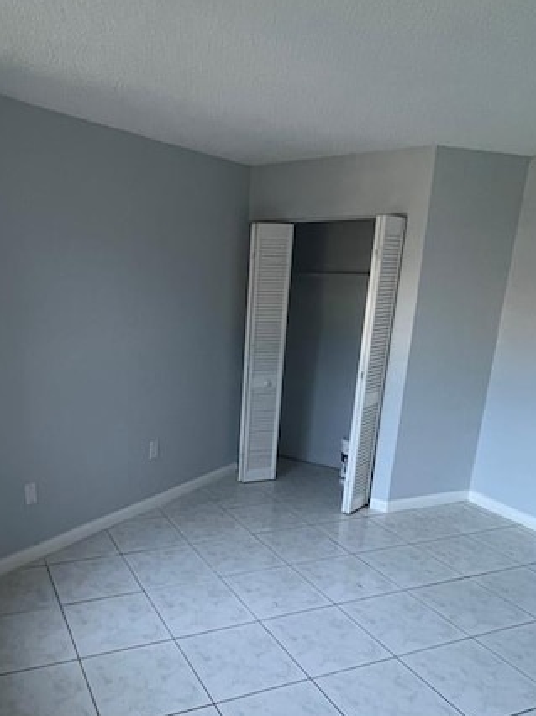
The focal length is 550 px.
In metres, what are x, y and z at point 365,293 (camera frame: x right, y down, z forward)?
(0.73, -0.46, 4.88)

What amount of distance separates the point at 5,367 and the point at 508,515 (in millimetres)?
3564

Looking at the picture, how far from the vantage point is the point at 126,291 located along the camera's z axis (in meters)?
3.41

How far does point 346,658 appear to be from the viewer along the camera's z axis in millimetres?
2389

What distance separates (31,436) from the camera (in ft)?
9.28

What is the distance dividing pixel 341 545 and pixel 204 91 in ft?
8.63

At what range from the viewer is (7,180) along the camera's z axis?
2.65 metres

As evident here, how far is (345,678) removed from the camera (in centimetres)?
225

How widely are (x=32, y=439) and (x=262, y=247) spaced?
2.20 m

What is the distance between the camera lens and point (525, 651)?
8.57 ft

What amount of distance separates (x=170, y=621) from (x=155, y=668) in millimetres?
356

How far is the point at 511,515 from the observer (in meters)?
4.16

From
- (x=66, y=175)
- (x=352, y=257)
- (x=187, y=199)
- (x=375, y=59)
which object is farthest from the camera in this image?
(x=352, y=257)

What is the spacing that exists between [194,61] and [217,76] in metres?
0.19

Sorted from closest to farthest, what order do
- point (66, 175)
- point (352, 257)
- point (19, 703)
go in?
1. point (19, 703)
2. point (66, 175)
3. point (352, 257)

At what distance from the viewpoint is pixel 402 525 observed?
3.91 meters

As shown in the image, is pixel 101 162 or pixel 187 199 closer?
pixel 101 162

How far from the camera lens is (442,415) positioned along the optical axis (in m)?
4.20

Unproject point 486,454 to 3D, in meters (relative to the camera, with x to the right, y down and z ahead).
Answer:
(1.56, 0.77, 4.35)

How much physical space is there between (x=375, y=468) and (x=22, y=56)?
3249 millimetres

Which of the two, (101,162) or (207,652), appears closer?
(207,652)

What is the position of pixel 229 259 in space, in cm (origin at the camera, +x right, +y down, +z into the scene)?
(-33, -68, 429)
